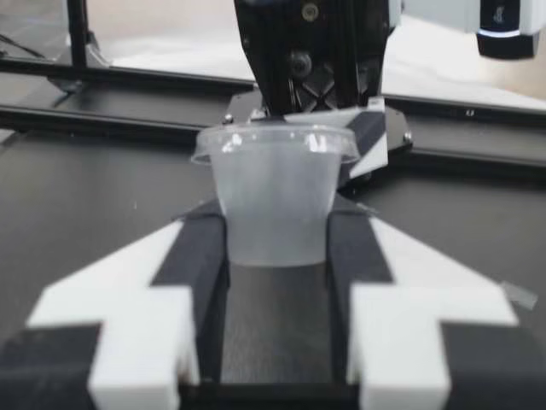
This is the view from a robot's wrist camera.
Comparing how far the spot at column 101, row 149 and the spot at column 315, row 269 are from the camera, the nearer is the spot at column 315, row 269.
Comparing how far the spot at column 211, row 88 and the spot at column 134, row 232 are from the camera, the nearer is the spot at column 134, row 232.
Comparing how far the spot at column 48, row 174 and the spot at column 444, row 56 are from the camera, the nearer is the spot at column 48, row 174.
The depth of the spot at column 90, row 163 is 53.8 centimetres.
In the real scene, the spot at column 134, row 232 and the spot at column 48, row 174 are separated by 13.7 centimetres, point to point.
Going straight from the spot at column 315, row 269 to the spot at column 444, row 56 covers 60.8 centimetres.
